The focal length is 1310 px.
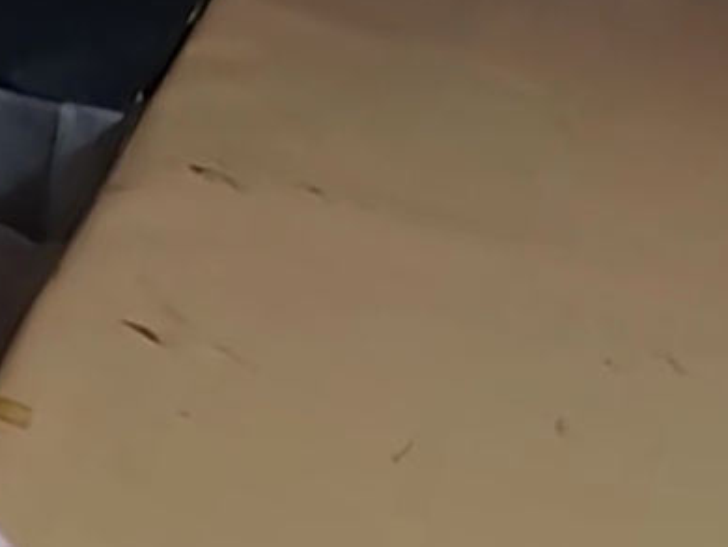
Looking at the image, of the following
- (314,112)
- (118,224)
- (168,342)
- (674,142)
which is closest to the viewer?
(168,342)

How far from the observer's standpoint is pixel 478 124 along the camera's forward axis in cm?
106.1

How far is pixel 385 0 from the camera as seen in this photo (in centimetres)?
106.7

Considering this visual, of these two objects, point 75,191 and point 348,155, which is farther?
point 75,191

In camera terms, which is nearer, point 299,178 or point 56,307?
point 56,307

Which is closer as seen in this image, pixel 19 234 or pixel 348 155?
pixel 348 155

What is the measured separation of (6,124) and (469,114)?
0.375m

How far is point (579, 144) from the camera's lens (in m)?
1.111

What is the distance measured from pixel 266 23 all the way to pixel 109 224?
29.4 centimetres

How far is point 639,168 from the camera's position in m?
1.137

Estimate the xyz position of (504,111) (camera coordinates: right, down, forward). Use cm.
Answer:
(11.7, -13.6, 109.2)

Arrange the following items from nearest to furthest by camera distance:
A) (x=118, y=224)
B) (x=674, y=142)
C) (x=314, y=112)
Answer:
(x=118, y=224) → (x=314, y=112) → (x=674, y=142)

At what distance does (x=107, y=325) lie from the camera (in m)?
0.705

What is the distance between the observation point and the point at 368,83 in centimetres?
91.5

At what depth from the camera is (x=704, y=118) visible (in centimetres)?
120.2

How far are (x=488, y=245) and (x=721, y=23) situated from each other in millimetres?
631

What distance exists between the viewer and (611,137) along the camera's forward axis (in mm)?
1144

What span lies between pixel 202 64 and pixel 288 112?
0.096m

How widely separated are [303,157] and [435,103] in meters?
0.248

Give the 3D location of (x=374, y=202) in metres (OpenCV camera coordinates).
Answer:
(0.006, -0.045, 0.827)

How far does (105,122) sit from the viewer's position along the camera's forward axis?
0.914 meters

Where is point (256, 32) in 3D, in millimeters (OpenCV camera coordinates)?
(-82, -184, 993)

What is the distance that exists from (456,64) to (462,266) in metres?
0.300
